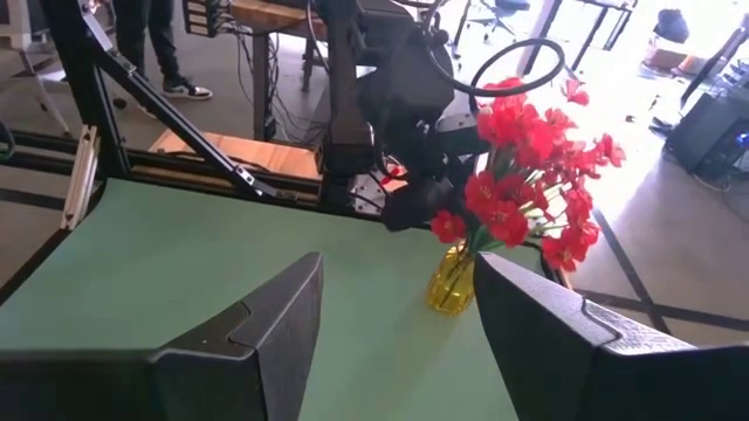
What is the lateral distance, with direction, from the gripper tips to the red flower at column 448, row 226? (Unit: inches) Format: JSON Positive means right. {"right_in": 2.9}
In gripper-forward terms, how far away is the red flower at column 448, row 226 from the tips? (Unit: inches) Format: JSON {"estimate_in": 11.3}
